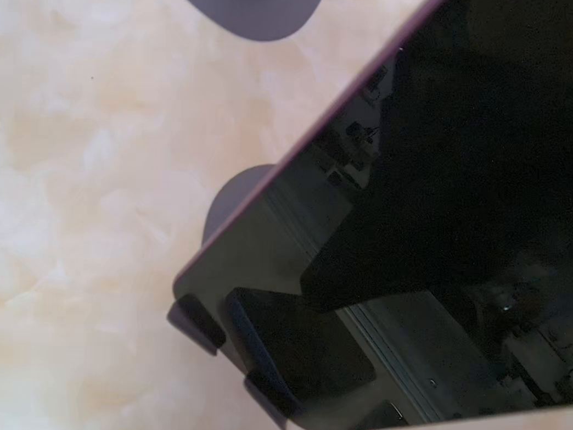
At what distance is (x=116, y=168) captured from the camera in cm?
15.1

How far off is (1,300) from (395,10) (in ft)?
0.765

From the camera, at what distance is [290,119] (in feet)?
0.613

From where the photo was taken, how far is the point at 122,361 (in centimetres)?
13.5

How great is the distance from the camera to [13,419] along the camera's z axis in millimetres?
116

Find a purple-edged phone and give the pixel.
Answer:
(524, 210)

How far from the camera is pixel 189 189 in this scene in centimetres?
16.1

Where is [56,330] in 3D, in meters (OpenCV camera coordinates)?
(-0.091, 0.042, 0.128)

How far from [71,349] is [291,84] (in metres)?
0.151

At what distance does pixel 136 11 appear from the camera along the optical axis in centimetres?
17.0

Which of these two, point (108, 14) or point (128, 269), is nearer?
point (128, 269)

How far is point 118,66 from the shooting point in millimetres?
161

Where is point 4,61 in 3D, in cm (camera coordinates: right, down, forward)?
(-11.9, -6.1, 14.3)

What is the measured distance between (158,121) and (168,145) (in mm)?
11

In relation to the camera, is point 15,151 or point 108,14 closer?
point 15,151

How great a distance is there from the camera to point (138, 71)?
6.46 inches

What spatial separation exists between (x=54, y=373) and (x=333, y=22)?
0.204 m

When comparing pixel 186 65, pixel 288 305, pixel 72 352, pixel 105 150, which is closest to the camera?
pixel 288 305
